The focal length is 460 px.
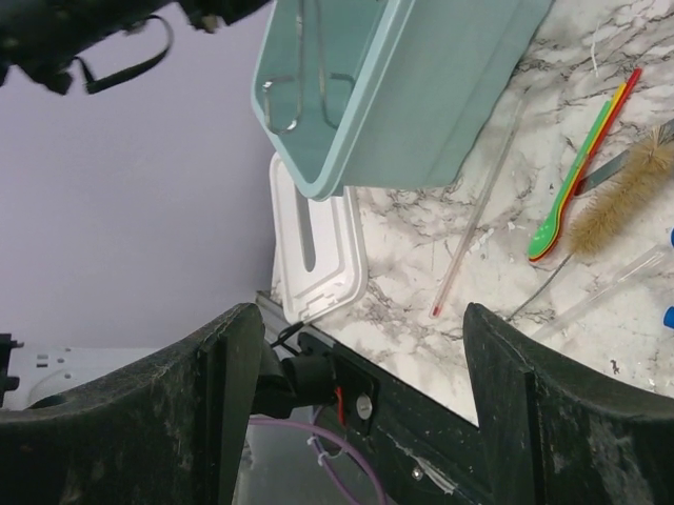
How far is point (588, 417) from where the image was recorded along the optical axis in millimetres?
58

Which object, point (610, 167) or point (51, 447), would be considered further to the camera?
point (610, 167)

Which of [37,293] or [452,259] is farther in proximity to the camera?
[37,293]

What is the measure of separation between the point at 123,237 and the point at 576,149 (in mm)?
637

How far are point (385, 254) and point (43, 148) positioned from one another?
1.626 feet

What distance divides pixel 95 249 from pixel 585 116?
2.180 ft

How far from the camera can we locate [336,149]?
1.065 feet

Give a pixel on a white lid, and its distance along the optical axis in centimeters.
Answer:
[318, 247], 61.6 centimeters

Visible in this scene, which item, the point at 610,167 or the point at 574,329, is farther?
the point at 574,329

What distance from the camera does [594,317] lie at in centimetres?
29.8

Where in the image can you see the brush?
(618, 195)

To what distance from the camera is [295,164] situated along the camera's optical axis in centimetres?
38.4

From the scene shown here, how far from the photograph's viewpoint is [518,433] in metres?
0.09

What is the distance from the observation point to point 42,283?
0.68 meters

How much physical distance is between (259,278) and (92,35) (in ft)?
1.88

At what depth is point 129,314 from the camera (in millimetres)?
736

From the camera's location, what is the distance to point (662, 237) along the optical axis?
0.26m

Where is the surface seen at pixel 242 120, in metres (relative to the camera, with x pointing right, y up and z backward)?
(-0.155, 0.220, -0.776)

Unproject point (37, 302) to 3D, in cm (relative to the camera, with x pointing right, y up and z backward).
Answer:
(-41.9, -7.0, -67.6)
